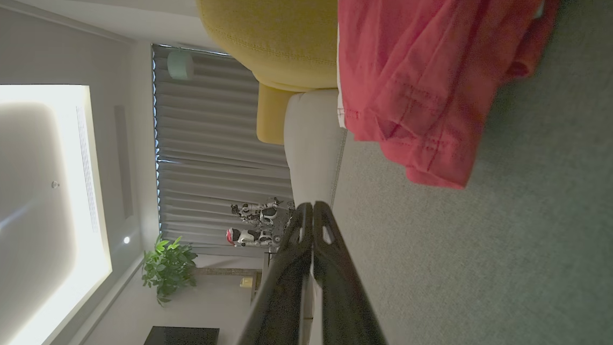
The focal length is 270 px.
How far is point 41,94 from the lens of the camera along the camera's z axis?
83.77 inches

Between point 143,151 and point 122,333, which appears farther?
point 143,151

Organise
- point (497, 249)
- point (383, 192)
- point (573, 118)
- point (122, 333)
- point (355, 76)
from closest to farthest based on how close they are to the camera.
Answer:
point (573, 118) < point (497, 249) < point (355, 76) < point (383, 192) < point (122, 333)

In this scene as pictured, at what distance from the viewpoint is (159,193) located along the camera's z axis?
3.899m

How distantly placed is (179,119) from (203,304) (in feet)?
8.158

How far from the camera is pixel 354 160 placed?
1.168ft

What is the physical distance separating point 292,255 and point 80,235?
350.4 cm

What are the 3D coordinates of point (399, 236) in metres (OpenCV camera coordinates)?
(0.078, 0.053, 0.216)

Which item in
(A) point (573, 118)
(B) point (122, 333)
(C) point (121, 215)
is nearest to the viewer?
(A) point (573, 118)

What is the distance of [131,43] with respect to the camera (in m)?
3.275

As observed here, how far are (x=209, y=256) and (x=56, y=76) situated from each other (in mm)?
2902

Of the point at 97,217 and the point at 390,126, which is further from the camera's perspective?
the point at 97,217

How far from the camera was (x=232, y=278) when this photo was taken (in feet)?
12.090

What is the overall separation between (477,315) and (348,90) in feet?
0.566

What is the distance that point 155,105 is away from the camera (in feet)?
11.700

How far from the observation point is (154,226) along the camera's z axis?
12.658ft

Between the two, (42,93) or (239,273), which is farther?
(239,273)

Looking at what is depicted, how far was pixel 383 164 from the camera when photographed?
0.261 metres

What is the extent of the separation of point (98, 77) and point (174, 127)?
3.517 ft

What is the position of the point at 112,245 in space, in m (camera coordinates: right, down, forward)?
(-2.417, 0.913, 3.229)

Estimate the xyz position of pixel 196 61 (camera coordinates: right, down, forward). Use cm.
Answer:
(-144.2, -145.8, 358.0)

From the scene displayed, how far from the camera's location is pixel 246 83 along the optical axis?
12.141 ft

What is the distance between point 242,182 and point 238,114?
3.322ft
